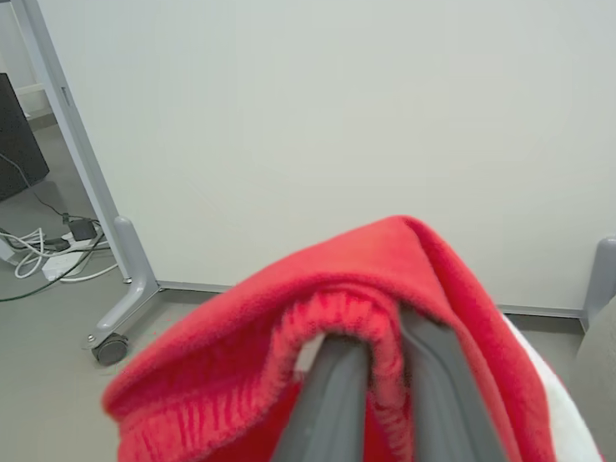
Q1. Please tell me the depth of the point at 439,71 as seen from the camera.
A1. About 0.564 m

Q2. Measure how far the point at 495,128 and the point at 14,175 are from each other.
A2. About 2.072 m

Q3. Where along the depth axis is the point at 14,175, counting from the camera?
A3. About 1.983 m

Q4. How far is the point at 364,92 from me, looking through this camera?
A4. About 0.619 m

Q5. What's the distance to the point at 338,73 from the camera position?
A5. About 0.620 m

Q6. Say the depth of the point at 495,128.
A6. About 0.571 m

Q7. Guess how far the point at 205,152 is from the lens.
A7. About 0.774 m

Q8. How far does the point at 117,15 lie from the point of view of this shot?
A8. About 0.704 m

